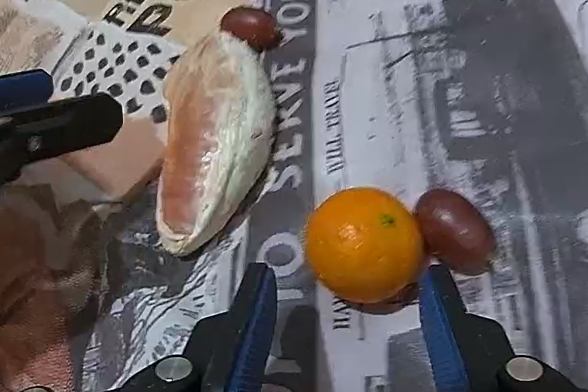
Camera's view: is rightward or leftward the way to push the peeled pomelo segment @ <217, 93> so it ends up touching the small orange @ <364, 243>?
Rightward
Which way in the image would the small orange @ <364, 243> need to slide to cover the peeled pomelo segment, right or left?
Left
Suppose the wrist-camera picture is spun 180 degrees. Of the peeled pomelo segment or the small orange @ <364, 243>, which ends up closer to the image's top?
The small orange
